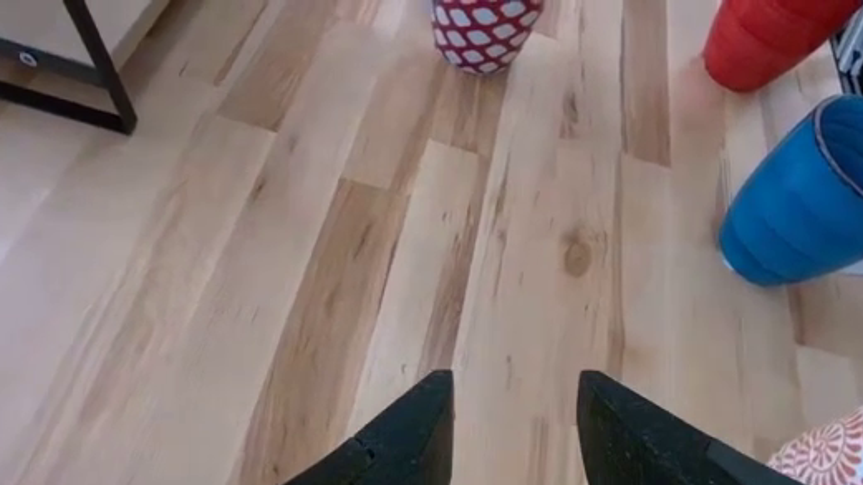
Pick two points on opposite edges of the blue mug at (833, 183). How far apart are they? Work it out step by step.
Real size ≈ 9.9 cm
Edge pixels: (825, 101), (842, 270)
Size in the image = √((842 - 825)² + (270 - 101)²) = 170 px
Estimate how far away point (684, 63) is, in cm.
46.1
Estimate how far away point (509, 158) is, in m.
0.362
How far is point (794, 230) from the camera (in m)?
0.311
